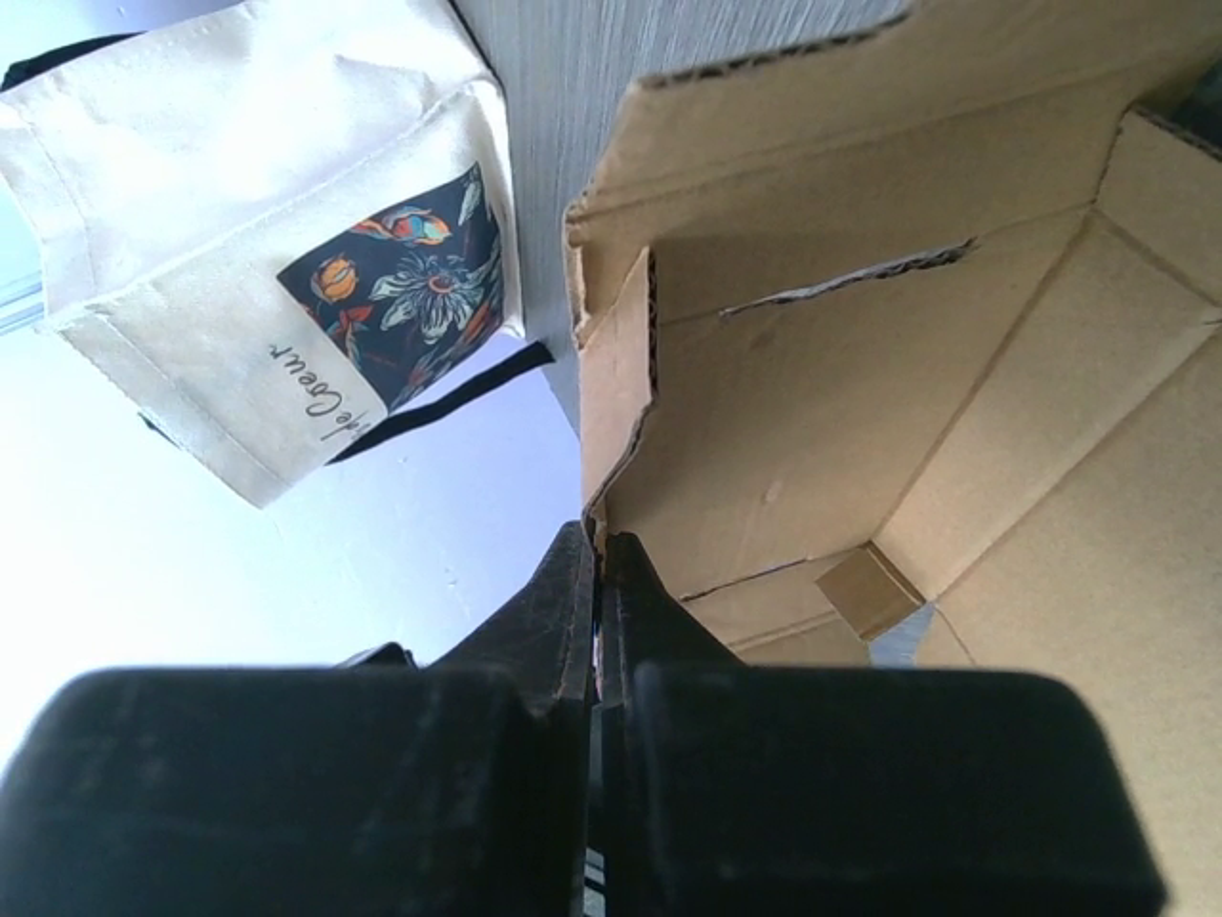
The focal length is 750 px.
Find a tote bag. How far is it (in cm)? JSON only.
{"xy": [260, 190], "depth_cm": 38.8}
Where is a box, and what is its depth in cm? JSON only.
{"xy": [898, 268], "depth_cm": 12.3}
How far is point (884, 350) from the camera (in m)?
0.142
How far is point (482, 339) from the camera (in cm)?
58.2
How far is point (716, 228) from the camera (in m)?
0.104
